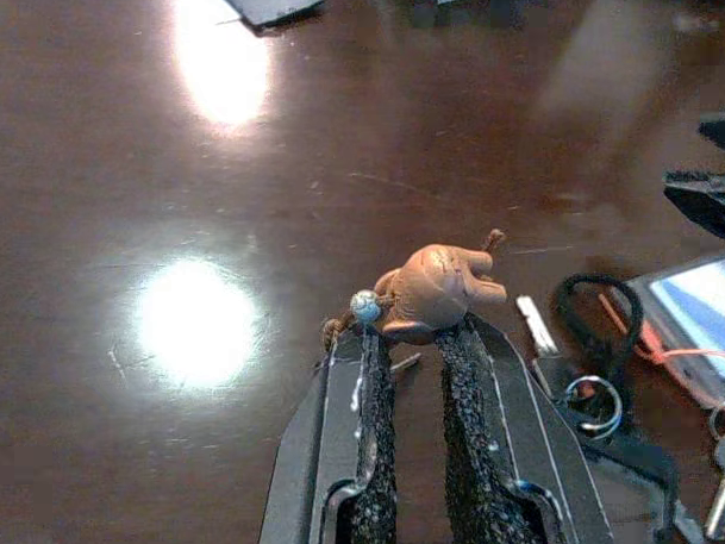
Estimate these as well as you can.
the small brown figurine charm at (x=439, y=291) z-depth (metres) = 0.086
the pale bead at (x=364, y=305) distance from lens (metres) = 0.095
the spot at pixel (x=107, y=319) or the spot at pixel (x=379, y=363) farther away = spot at pixel (x=107, y=319)
far object the spot at pixel (x=157, y=473) vs the spot at pixel (x=574, y=495) = spot at pixel (x=157, y=473)
